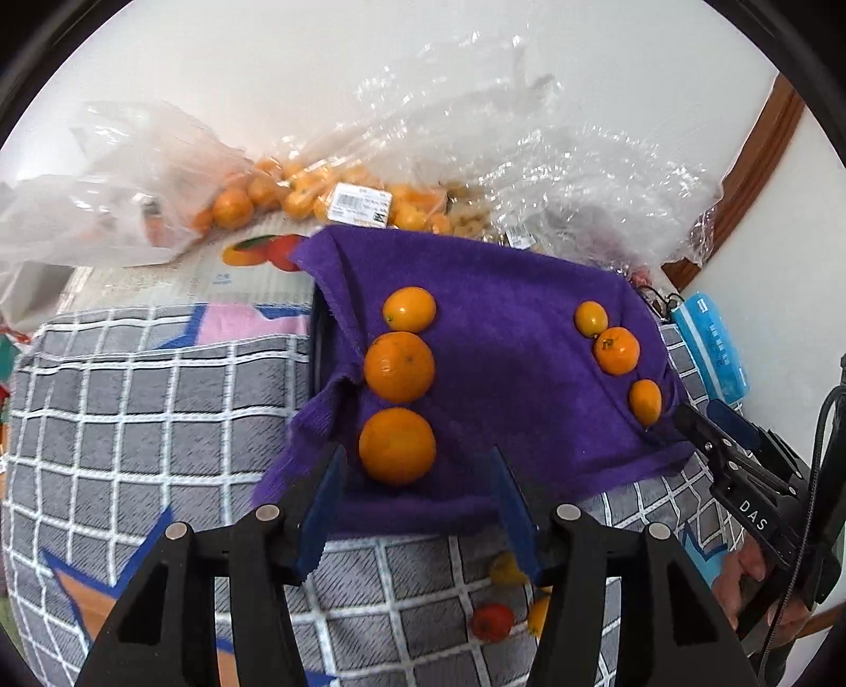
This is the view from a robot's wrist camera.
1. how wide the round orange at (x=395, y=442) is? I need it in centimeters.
3.9 cm
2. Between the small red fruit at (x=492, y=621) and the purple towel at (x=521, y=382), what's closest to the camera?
the small red fruit
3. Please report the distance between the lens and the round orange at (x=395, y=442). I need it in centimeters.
15.5 cm
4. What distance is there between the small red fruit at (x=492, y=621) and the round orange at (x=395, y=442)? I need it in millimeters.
112 mm
